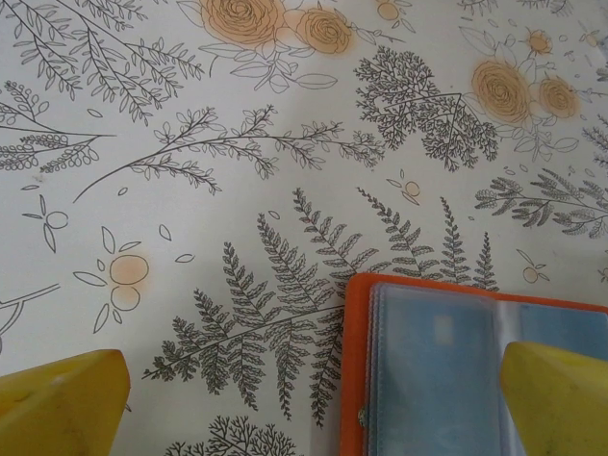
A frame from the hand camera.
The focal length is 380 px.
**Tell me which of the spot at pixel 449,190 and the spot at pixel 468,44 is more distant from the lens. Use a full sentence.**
In terms of distance to the camera, between the spot at pixel 449,190 and the spot at pixel 468,44 the larger belongs to the spot at pixel 468,44.

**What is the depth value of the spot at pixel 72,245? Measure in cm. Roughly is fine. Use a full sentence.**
As far as I can tell, the spot at pixel 72,245 is 13 cm from the camera.

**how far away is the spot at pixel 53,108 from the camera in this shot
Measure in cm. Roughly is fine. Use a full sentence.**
The z-distance from the camera to the spot at pixel 53,108 is 14 cm.

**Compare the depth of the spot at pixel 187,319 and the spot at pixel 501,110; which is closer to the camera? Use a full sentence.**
Comparing the spot at pixel 187,319 with the spot at pixel 501,110, the nearer to the camera is the spot at pixel 187,319.

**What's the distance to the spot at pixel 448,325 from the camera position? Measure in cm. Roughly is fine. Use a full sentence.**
As far as I can tell, the spot at pixel 448,325 is 15 cm from the camera.

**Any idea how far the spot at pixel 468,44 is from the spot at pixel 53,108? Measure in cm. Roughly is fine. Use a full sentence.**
The spot at pixel 53,108 lies at a distance from the spot at pixel 468,44 of about 21 cm.

